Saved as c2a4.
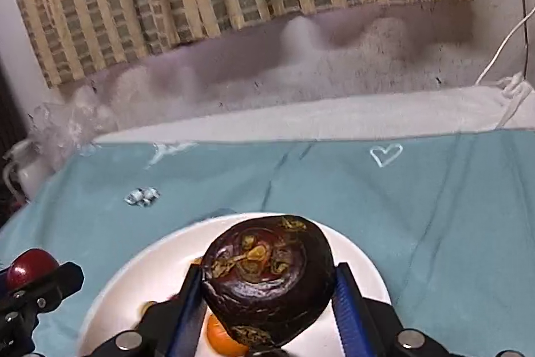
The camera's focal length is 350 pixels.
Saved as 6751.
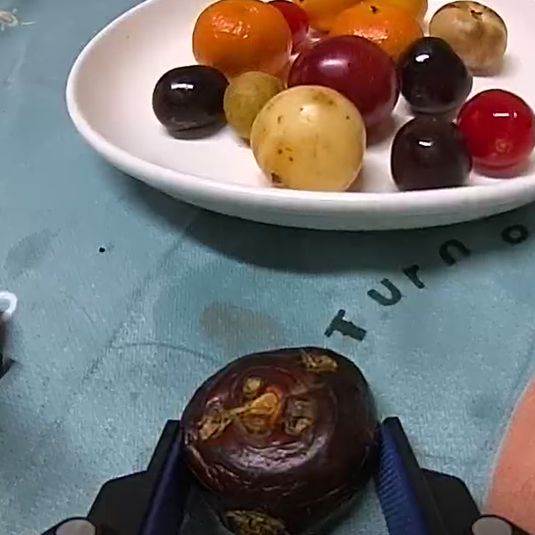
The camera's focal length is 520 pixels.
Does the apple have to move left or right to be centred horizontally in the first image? right
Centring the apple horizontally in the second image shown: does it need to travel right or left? left
